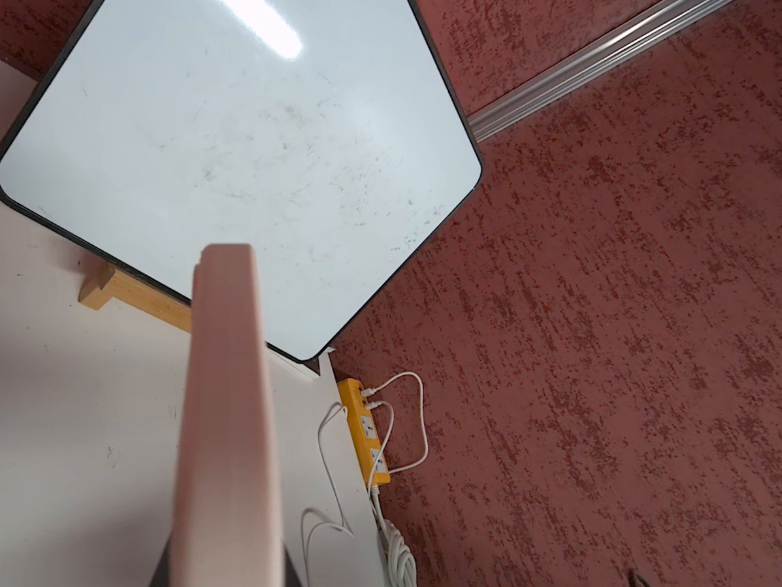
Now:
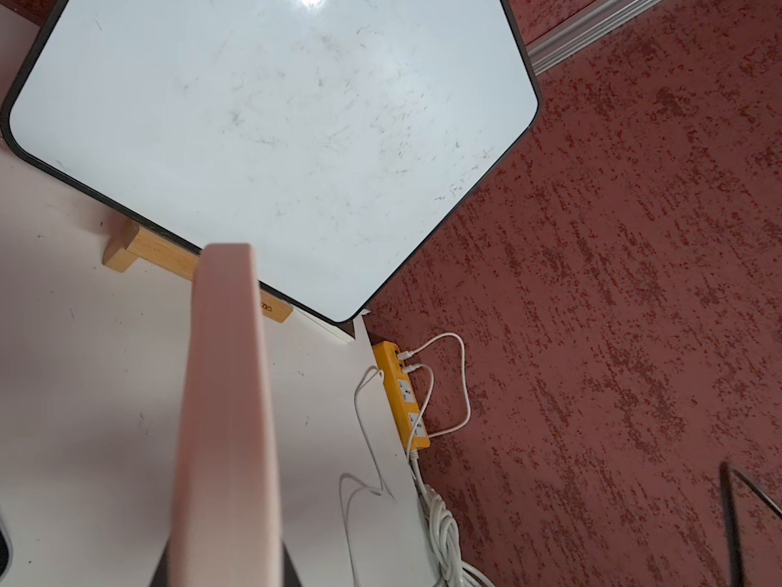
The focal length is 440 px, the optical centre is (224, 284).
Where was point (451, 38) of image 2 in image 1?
[401, 111]
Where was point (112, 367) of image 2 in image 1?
[83, 401]
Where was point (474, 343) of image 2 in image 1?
[431, 382]
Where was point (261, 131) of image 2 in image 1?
[231, 186]
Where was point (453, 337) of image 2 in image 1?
[412, 376]
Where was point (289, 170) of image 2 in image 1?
[256, 221]
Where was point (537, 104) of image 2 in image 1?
[482, 166]
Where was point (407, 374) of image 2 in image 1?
[370, 411]
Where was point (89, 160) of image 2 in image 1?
[70, 208]
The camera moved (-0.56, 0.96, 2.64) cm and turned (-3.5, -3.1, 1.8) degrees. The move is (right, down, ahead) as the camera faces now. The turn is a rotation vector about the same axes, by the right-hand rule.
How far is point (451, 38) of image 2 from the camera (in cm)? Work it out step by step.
Same point in image 1: (401, 111)
Lens distortion: small, but non-square pixels can throw off triangulation
Depth ≈ 35.2 cm
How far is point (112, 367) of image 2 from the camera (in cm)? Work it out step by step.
Same point in image 1: (83, 401)
Lens distortion: small
With the camera's turn undone = (83, 401) rotated by (3.5, 3.1, -1.8) degrees = (114, 375)
Parallax in y = 375 − 367 = 8 px, too small to triangulate
Depth ≈ 33.7 cm
